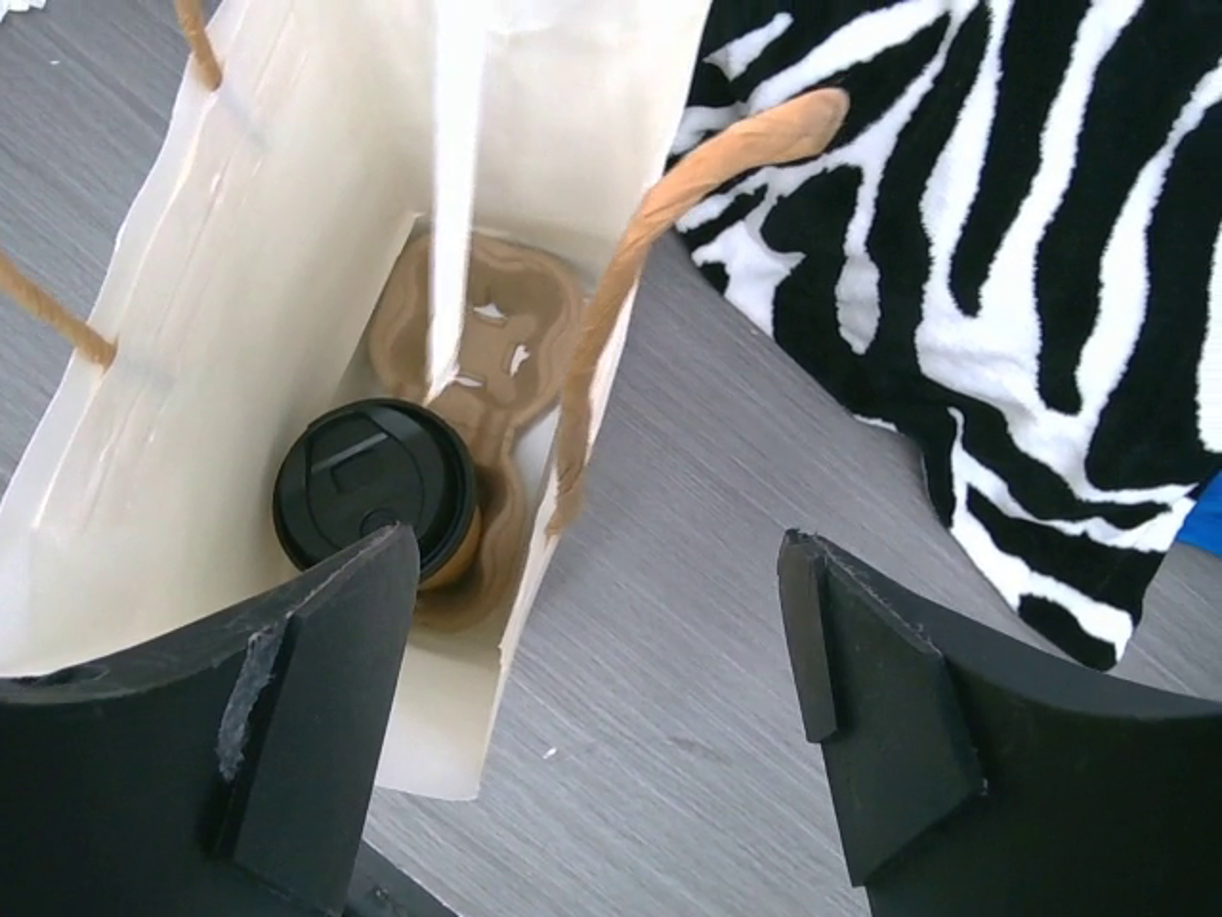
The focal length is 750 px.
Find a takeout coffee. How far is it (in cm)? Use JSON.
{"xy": [373, 488], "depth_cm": 31.8}
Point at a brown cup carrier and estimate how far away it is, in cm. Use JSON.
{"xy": [478, 316], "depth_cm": 41.7}
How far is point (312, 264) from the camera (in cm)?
29.7
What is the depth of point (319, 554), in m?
0.309
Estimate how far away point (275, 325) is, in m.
0.283
